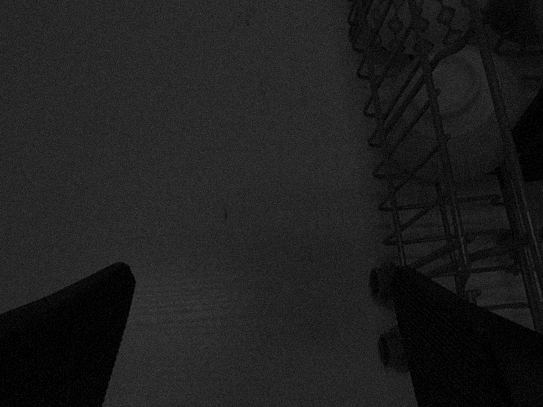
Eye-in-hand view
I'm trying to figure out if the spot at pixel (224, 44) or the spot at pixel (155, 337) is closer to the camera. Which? the spot at pixel (155, 337)
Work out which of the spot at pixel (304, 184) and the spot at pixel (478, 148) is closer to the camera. the spot at pixel (478, 148)
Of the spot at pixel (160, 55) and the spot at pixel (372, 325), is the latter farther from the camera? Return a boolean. false
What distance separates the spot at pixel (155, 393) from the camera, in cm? 34.3 centimetres
